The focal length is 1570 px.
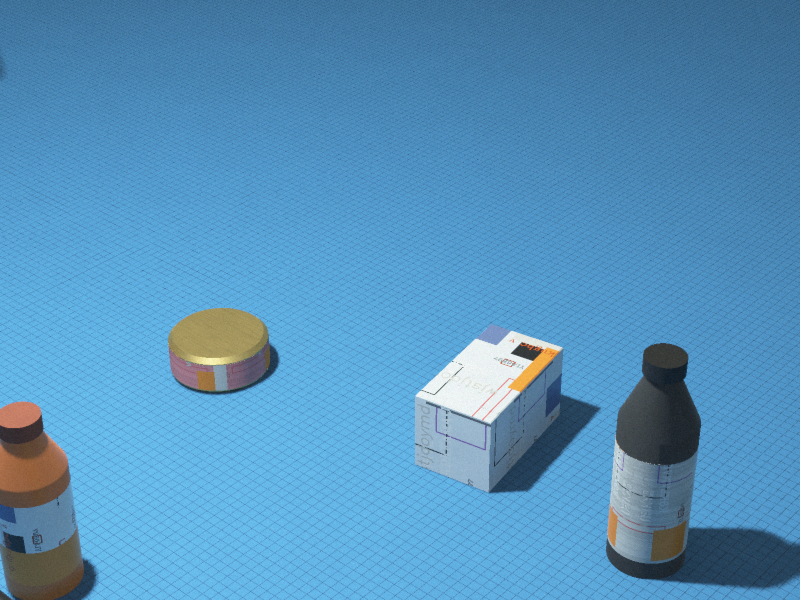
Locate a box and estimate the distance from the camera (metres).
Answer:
(488, 407), 1.183 metres

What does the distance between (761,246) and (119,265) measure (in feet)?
2.018

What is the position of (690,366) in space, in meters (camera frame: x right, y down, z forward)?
(0.248, 0.057, 1.345)

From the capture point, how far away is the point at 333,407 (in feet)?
4.257

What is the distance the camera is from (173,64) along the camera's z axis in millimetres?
1887

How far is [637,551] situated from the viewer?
1110 mm

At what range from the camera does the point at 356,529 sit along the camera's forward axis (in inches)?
45.98

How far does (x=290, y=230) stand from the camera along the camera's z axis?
5.074ft

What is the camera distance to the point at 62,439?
4.142 ft

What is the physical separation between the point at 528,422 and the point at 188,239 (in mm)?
456

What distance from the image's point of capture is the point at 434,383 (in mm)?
1209

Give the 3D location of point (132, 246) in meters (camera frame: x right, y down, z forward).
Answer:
(-0.259, -0.052, 1.521)

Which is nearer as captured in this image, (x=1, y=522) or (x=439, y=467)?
(x=1, y=522)

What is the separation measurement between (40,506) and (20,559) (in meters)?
0.049

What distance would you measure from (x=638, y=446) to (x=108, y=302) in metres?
0.575

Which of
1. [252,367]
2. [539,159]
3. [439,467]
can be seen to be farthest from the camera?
[539,159]

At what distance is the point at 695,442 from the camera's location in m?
1.070
